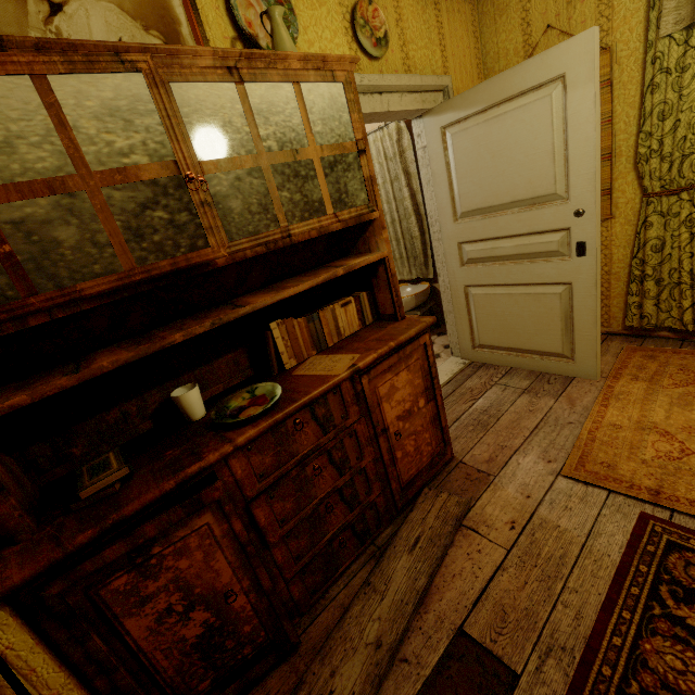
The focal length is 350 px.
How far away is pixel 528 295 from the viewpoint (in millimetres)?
2619

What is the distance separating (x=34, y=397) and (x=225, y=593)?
2.94 feet

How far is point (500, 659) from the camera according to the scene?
1.25 m

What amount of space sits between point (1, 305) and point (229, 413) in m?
0.77

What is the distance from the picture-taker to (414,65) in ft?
8.00

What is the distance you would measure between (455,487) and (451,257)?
6.10 ft

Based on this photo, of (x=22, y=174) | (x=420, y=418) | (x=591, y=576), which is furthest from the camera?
(x=420, y=418)

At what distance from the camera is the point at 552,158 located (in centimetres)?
215

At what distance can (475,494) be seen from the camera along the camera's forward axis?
1922 millimetres

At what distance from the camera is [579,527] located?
1607mm

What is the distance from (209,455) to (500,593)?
1308 millimetres

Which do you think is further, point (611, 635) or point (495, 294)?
point (495, 294)

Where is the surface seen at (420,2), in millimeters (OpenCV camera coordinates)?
(509, -2393, 2412)

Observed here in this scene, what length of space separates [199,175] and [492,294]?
7.72 ft

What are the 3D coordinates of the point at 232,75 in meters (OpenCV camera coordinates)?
(-0.41, -0.97, 1.24)

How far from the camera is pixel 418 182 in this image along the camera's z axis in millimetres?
3766

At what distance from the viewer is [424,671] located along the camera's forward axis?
4.17 feet

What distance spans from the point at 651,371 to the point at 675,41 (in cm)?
204

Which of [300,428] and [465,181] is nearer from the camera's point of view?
[300,428]

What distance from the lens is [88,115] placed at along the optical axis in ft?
3.19

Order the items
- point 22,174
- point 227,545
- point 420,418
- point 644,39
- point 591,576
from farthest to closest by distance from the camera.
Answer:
point 644,39 > point 420,418 > point 591,576 > point 227,545 > point 22,174

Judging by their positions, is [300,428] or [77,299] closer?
[77,299]

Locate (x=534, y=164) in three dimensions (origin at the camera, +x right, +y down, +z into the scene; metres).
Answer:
(1.20, -1.17, 2.23)
